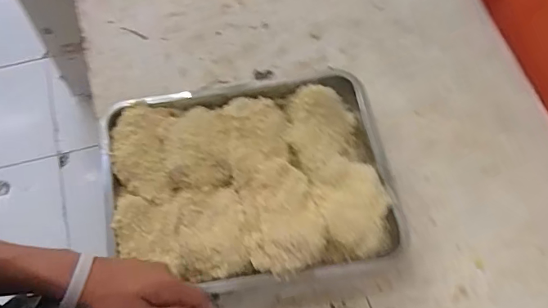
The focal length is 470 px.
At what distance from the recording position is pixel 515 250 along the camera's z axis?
2.288ft

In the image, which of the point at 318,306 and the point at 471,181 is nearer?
the point at 318,306

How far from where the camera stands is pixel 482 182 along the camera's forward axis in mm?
713

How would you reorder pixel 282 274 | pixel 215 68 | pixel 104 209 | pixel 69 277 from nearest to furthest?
pixel 69 277 → pixel 282 274 → pixel 215 68 → pixel 104 209

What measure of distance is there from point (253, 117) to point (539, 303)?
446 millimetres

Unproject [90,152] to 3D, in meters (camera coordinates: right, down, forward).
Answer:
(-0.642, -0.004, 1.553)

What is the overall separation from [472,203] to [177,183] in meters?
0.410

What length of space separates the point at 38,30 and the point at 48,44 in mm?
54

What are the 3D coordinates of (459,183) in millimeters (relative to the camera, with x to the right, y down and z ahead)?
(255, 40, 709)

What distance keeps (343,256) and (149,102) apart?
346mm

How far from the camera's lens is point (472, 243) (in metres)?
0.695

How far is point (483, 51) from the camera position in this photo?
2.602 feet

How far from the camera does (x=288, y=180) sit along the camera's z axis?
2.074 ft

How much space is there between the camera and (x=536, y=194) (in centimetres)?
71.6

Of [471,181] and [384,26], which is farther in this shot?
[384,26]

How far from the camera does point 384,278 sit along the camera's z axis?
0.659 m

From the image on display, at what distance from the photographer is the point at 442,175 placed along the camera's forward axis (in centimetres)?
71.0

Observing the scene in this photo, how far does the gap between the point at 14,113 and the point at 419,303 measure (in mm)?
1527

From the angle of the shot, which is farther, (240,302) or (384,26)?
(384,26)

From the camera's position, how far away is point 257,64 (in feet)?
2.458

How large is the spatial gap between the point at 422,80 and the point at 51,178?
1269mm

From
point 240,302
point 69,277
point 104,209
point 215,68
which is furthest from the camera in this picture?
point 104,209

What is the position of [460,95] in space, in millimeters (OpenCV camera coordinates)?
(281, -92, 765)
